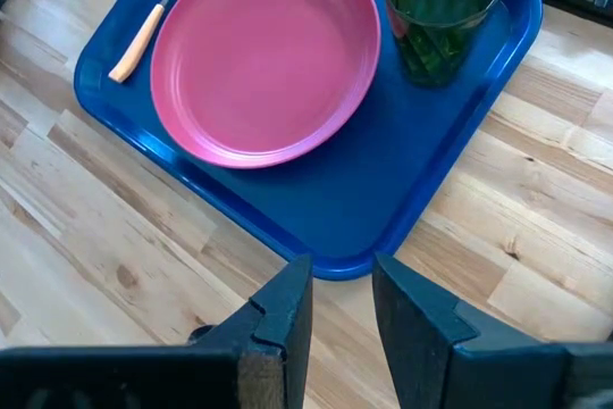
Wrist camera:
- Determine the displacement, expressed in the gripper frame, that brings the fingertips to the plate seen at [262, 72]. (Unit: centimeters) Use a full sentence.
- The hand-frame displacement from the fingertips to the plate seen at [262, 72] is 6.6 cm to the left, 5.1 cm up and 33.6 cm forward.
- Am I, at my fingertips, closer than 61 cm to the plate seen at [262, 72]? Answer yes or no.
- Yes.
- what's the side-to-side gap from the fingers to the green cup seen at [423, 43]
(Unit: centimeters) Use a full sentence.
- The lateral offset of the green cup seen at [423, 43] from the gripper fingertips is 7.7 cm to the right.
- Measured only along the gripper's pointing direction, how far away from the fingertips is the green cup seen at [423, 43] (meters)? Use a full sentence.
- The green cup seen at [423, 43] lies ahead of the gripper tips, along the gripper axis, by 0.219 m.
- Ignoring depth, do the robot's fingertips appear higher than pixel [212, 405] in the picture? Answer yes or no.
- Yes.
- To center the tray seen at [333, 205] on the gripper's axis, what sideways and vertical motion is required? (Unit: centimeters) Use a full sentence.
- The sideways and vertical offset from the gripper's axis to the tray seen at [333, 205] is 1.0 cm to the right and 7.4 cm down.
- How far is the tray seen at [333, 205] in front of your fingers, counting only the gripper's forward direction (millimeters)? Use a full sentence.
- The approach-axis offset between the TCP and the tray seen at [333, 205] is 250 mm.
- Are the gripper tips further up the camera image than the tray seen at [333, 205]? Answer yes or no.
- No.
